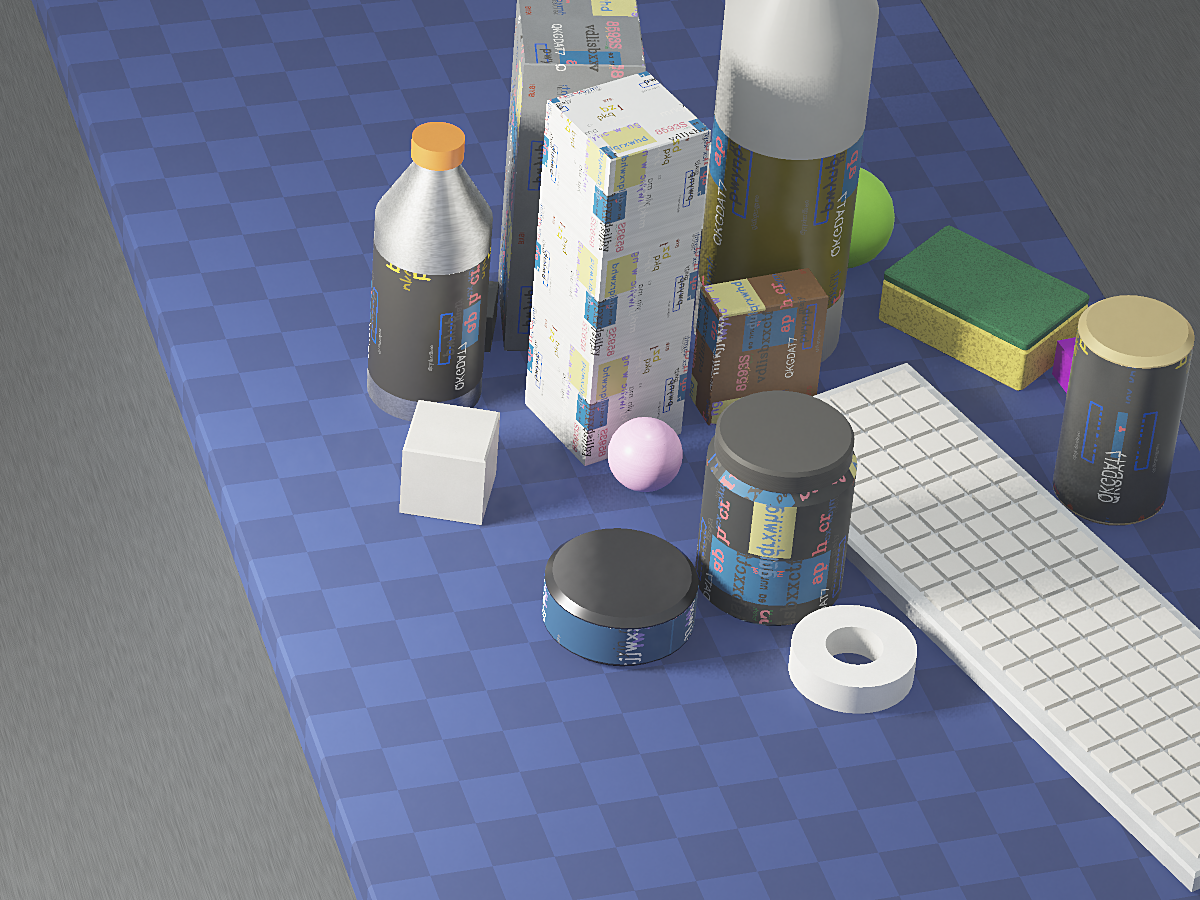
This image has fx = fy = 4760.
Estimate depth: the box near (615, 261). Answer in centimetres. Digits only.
266
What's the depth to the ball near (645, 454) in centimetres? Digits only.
271
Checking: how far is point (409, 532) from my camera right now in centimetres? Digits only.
269
